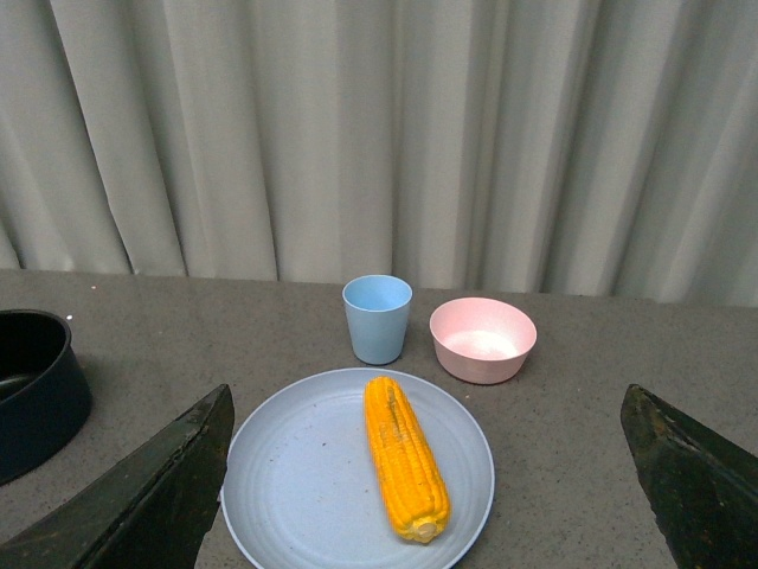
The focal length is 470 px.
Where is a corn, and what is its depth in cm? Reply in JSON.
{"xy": [411, 485], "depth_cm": 34.8}
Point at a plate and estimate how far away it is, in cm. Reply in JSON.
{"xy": [301, 498], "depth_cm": 39.4}
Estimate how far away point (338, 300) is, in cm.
67.7
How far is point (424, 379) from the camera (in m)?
0.533
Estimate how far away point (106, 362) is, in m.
0.557
